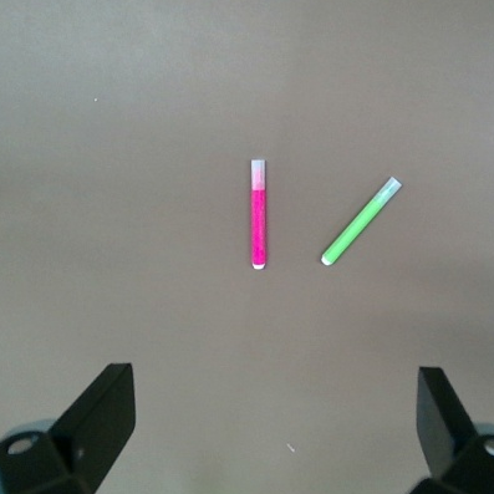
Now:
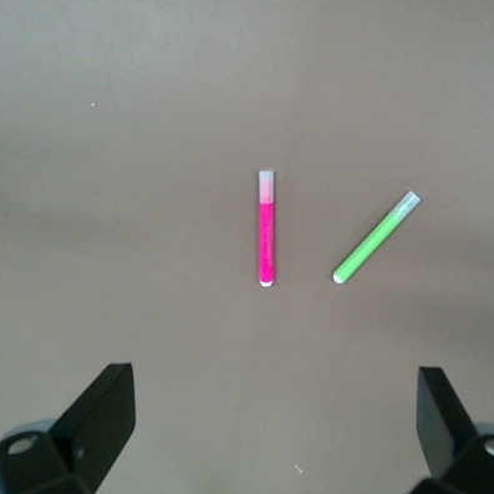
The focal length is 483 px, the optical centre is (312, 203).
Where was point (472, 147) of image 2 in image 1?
[448, 136]
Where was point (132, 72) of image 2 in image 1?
[132, 69]
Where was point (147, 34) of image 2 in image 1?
[147, 34]
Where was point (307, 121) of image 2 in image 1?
[296, 113]
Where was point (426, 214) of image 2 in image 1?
[407, 199]
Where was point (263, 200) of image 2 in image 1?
[255, 187]
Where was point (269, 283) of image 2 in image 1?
[261, 266]
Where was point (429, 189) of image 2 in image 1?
[410, 176]
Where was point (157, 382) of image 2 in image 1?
[154, 365]
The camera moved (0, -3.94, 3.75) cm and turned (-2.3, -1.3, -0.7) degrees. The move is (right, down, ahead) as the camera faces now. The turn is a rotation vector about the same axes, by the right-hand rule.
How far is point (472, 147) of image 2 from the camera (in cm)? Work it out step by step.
Match in image 1: (448, 136)
Lens distortion: small
Without the rotation = (448, 136) rotated by (2.3, 1.3, 0.7) degrees = (462, 117)
Shift in y = 117 - 147 = -30 px
Pixels from centre = 117 - 203 = -86 px
Depth = (focal length * move down - pixels from centre * move ahead) / shift = (483 * (-3.94) - (-86) * 3.75) / (-30) = (-1903.02 - (-322.5)) / (-30) = -1580.52 / (-30) = 52.7 cm
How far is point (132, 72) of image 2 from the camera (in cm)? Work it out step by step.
Match in image 1: (132, 69)
Lens distortion: small
Without the rotation = (132, 69) rotated by (2.3, 1.3, 0.7) degrees = (144, 47)
Shift in y = 47 - 72 = -25 px
Pixels from centre = 47 - 203 = -156 px
Depth = (focal length * move down - pixels from centre * move ahead) / shift = (483 * (-3.94) - (-156) * 3.75) / (-25) = (-1903.02 - (-585)) / (-25) = -1318.02 / (-25) = 52.7 cm
